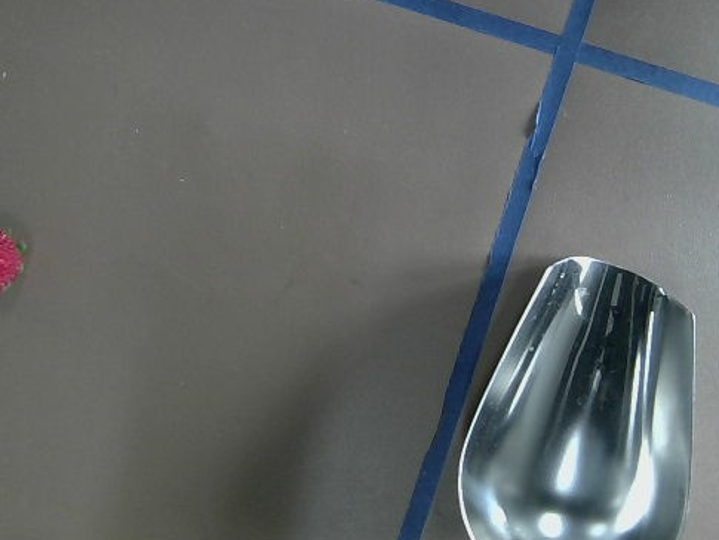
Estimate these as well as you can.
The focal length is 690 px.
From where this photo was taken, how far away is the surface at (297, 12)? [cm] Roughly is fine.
Roughly 33 cm
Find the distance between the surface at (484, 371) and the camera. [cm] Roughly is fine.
Roughly 33 cm
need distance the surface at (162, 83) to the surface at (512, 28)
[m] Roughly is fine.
Roughly 0.17 m
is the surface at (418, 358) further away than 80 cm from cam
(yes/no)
No
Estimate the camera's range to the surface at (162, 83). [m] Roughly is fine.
Roughly 0.33 m
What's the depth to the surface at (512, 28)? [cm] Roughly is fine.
Roughly 32 cm
